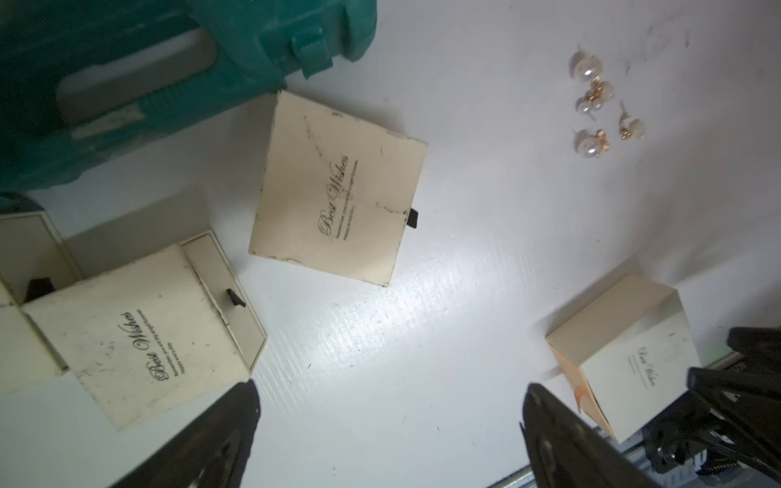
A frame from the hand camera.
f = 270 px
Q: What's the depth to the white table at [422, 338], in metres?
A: 0.204 m
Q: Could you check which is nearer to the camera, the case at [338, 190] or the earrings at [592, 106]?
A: the case
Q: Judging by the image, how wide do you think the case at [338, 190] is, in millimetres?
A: 76 mm
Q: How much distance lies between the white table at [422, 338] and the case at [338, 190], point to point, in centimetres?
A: 12.3 cm
